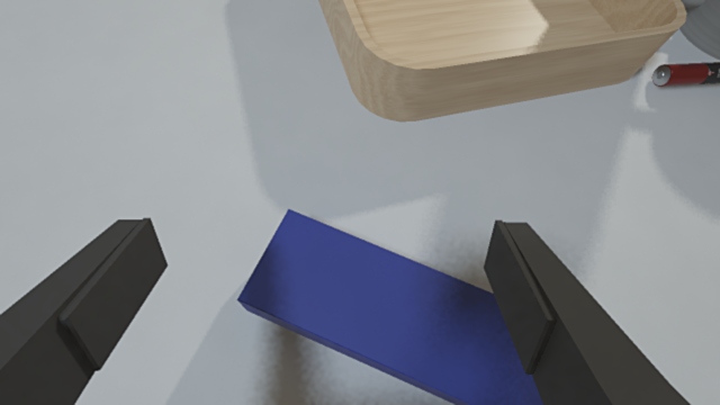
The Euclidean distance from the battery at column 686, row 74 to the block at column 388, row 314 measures 26 centimetres.
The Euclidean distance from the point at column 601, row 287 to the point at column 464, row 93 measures 12 centimetres.
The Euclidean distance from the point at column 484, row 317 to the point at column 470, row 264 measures 4 centimetres.
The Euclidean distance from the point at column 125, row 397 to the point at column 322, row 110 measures 17 centimetres.
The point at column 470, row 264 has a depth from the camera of 18 centimetres.
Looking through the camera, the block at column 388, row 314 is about 15 centimetres away.
